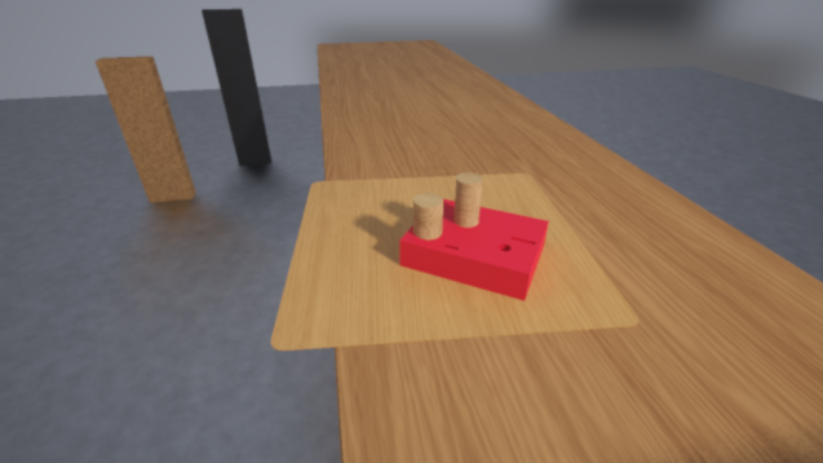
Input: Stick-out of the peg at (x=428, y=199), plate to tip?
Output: 4 cm.
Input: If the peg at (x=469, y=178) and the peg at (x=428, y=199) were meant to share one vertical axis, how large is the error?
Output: 5 cm.
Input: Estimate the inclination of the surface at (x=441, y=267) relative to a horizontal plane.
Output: 90 degrees.
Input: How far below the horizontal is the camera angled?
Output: 33 degrees.
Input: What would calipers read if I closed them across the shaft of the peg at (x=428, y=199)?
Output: 3 cm.
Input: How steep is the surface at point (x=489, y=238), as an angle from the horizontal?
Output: 0 degrees.
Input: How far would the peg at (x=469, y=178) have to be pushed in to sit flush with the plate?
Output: 6 cm.
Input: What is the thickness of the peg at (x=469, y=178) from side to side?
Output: 3 cm.
